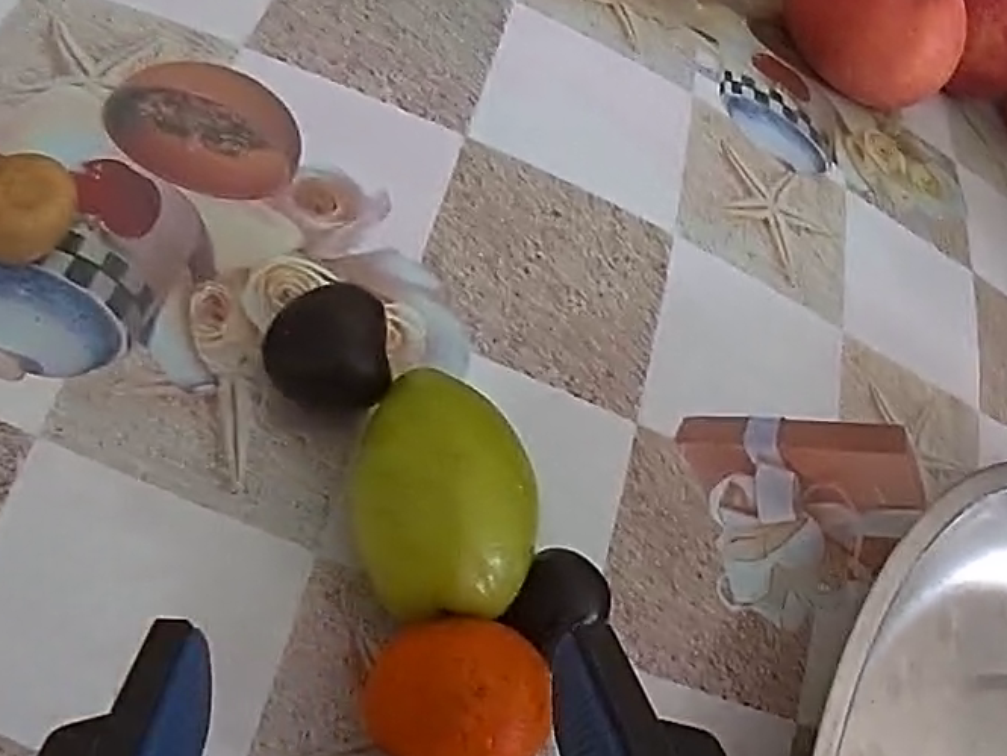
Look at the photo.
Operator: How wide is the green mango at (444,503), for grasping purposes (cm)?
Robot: 3.8
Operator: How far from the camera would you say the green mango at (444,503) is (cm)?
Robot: 17.9
